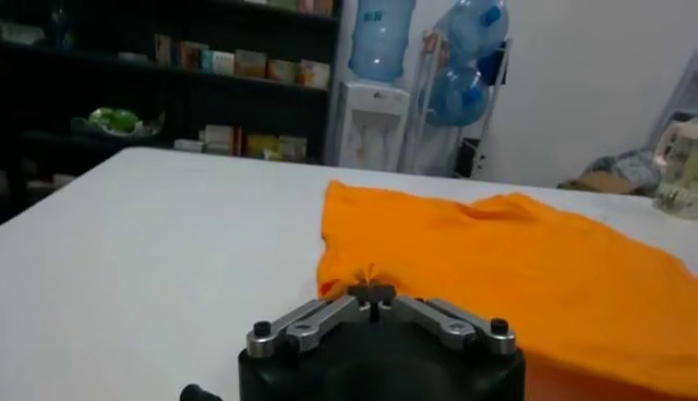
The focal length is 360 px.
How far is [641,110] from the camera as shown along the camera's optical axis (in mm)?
2244

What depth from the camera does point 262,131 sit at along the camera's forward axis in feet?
6.425

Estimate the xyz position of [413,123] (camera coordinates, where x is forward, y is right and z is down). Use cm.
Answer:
(206.3, 35.4, -46.1)

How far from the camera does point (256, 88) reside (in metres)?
1.872

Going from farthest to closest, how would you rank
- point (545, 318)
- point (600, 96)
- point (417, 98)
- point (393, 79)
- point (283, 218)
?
point (600, 96), point (417, 98), point (393, 79), point (283, 218), point (545, 318)

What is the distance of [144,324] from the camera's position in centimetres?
28.6

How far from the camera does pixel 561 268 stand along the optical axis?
0.465m

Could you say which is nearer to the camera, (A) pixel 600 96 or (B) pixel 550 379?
(B) pixel 550 379

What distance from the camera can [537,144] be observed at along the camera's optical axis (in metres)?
2.249

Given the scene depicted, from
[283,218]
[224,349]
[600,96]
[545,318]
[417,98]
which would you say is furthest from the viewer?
[600,96]

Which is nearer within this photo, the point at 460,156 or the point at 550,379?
the point at 550,379

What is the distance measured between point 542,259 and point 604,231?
207 millimetres

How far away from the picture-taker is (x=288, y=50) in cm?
183.9

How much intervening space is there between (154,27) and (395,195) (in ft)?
5.676

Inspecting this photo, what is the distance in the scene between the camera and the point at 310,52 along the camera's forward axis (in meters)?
1.856

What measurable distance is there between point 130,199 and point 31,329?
0.792 ft

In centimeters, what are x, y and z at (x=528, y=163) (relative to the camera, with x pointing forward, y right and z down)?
(229.6, 113.3, -25.6)

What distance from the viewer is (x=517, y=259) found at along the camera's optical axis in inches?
18.55

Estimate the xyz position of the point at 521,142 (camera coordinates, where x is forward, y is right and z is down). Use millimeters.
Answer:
(2234, 1061, -385)

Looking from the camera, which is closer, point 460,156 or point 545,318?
point 545,318

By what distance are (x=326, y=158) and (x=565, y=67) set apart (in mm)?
1507

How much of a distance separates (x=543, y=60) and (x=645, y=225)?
170.1cm

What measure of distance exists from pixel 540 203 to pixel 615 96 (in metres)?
2.082
